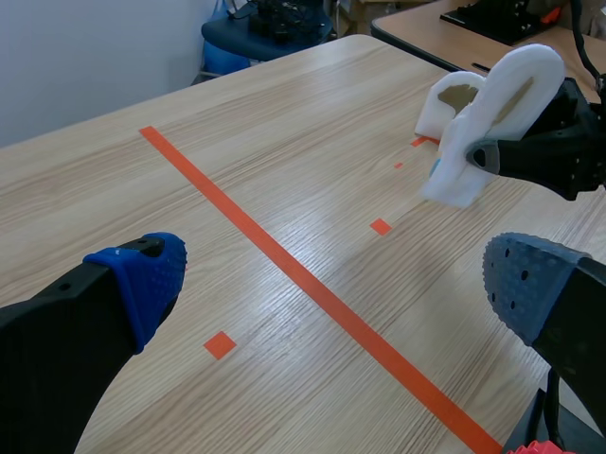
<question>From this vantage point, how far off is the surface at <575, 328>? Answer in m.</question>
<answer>0.078 m.</answer>
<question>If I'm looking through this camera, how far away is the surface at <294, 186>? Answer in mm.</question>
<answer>Approximately 456 mm.</answer>
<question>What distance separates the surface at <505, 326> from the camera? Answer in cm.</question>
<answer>That's 34.9 cm.</answer>
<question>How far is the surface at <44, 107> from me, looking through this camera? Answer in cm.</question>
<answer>94.7 cm.</answer>
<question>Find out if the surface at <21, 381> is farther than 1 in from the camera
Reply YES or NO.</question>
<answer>YES</answer>
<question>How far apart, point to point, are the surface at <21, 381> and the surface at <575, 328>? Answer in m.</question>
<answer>Approximately 0.106 m.</answer>
